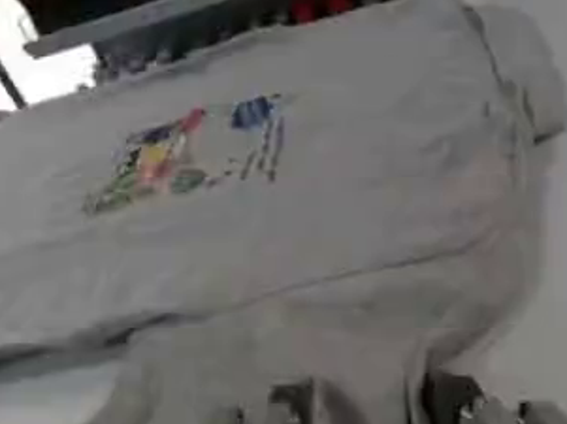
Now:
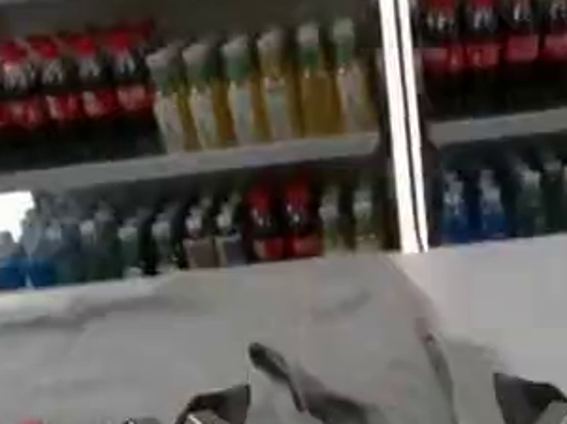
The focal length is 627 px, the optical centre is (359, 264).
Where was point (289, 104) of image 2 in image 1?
out of view
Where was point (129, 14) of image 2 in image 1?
out of view
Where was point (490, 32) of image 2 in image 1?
out of view
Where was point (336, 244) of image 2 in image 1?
hidden
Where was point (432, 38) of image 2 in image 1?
out of view
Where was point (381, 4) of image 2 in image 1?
out of view
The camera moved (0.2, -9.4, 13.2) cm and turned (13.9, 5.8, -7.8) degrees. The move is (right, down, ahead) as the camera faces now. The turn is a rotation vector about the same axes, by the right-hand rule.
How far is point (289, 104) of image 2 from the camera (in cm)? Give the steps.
In image 1: out of view, so can't triangulate
Depth by eye ≈ 120.7 cm
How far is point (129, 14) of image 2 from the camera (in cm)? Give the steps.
In image 1: out of view, so can't triangulate
Depth by eye ≈ 144.7 cm
